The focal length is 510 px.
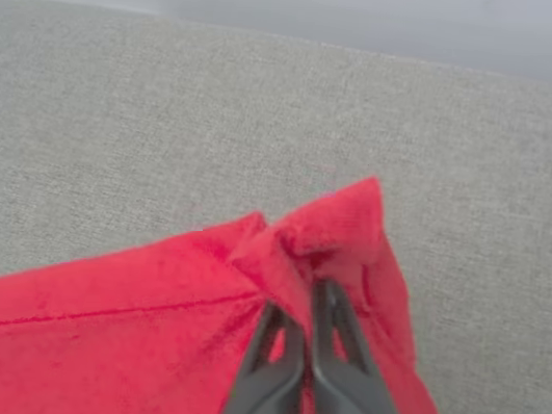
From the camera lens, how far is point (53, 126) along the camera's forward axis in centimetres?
34.5

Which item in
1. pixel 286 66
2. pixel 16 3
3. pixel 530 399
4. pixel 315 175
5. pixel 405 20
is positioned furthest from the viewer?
pixel 405 20

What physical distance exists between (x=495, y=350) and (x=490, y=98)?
16.6 centimetres

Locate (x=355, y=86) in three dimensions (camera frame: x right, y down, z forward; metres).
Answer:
(0.052, -0.078, 0.341)

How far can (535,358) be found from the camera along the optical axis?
236mm

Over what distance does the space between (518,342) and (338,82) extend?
0.198 meters

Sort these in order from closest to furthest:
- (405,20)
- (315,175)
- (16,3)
(315,175), (16,3), (405,20)

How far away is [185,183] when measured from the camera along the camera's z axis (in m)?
0.309

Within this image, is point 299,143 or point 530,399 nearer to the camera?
point 530,399

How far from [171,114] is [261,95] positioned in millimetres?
60

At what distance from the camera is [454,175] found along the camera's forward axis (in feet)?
0.964

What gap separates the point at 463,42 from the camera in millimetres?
502

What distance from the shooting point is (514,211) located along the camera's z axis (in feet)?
0.910

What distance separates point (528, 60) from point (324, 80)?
26.1cm

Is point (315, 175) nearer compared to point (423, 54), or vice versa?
point (315, 175)

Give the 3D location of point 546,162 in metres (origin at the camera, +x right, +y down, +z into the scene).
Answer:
(0.158, -0.026, 0.293)

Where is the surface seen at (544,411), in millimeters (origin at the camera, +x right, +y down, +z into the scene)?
(127, 96, 223)

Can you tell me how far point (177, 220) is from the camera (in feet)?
0.972

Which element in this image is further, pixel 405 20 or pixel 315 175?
pixel 405 20

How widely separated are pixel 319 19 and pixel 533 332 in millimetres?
398

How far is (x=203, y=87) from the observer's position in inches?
13.82

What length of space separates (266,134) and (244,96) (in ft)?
0.122

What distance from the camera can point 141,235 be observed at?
29.4 cm
